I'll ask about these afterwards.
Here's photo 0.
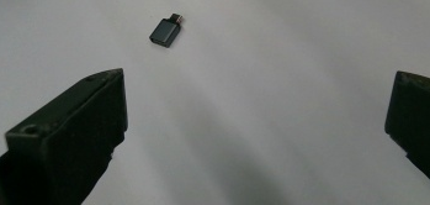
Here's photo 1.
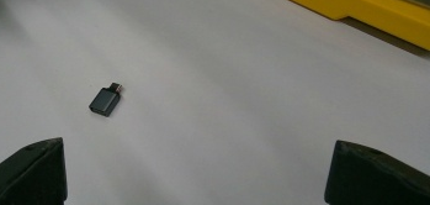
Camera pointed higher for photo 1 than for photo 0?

yes

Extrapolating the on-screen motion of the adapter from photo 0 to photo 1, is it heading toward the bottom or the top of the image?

the bottom

